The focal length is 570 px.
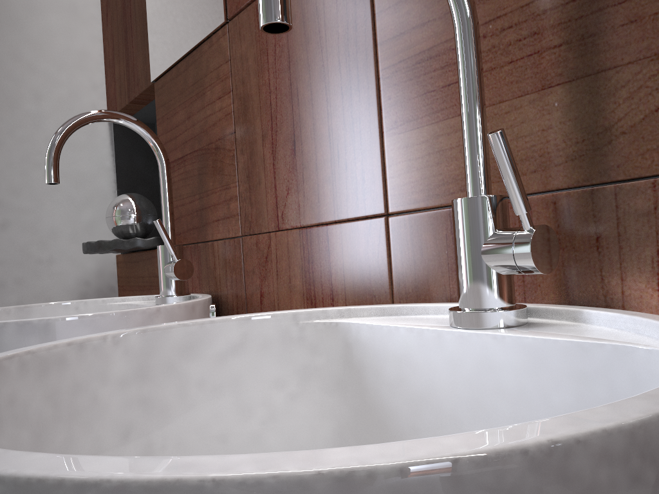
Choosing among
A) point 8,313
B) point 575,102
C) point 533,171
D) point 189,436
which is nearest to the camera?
point 575,102

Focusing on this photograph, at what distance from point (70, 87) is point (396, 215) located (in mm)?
1037

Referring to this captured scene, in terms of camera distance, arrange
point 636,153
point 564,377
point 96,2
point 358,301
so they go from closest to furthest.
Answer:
point 564,377 → point 636,153 → point 358,301 → point 96,2

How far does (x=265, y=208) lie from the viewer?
0.78 m

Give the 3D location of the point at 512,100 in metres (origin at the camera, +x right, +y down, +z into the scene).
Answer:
(0.15, -0.12, 0.46)

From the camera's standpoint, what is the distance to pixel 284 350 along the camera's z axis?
0.52 meters

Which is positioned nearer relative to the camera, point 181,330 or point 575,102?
point 575,102

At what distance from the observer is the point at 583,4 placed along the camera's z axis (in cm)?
41

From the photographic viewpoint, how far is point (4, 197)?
1.21 m

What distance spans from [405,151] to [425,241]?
0.30 feet

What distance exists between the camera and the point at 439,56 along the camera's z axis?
1.70 ft

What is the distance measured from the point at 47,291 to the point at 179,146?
0.51 metres

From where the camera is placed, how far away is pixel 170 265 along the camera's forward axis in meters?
0.90

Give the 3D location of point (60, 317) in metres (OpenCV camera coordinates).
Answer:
(-0.31, 0.08, 0.65)

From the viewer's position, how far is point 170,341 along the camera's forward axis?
18.9 inches

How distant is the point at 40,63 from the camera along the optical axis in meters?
1.27

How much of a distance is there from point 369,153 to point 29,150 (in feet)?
3.14

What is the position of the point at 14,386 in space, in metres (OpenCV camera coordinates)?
(-0.20, 0.09, 0.36)

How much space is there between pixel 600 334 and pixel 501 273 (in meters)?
0.08

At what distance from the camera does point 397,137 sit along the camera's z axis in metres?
0.57

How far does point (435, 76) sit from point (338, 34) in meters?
0.16

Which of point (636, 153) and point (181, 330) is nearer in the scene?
point (636, 153)

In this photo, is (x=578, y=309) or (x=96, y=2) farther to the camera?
(x=96, y=2)
